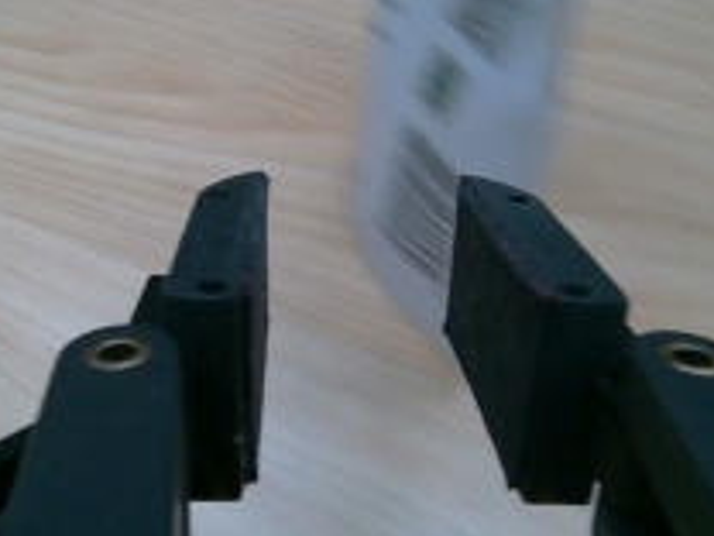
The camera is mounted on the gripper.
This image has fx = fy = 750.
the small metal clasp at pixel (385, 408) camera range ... not in view
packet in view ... 1
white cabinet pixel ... no white cabinet visible
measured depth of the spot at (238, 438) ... 77 mm
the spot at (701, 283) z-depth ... 207 mm
